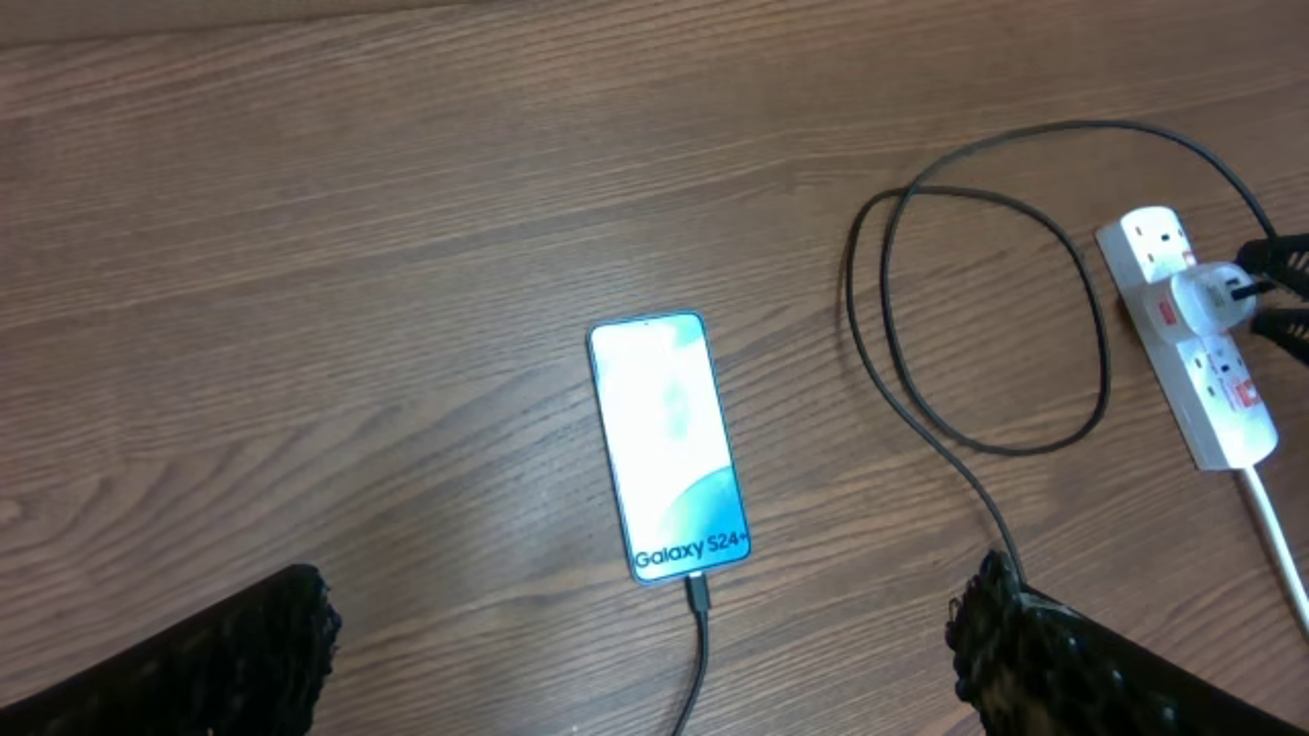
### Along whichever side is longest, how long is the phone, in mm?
158 mm.

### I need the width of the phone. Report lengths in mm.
74 mm.

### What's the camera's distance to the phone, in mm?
414 mm.

